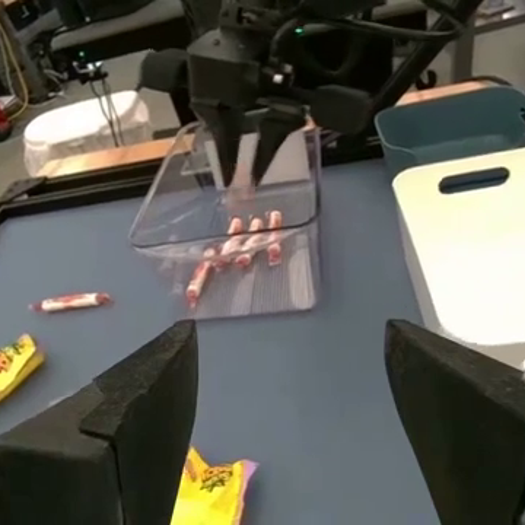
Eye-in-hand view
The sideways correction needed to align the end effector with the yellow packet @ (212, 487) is 0.03 meters left.
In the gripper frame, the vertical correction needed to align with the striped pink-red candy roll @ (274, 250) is 0.06 meters down.
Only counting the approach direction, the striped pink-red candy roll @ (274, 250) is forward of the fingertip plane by 0.25 meters.
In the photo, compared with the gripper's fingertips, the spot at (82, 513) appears lower.
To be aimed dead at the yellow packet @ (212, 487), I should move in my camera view down.
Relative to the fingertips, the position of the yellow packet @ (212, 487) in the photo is lower.
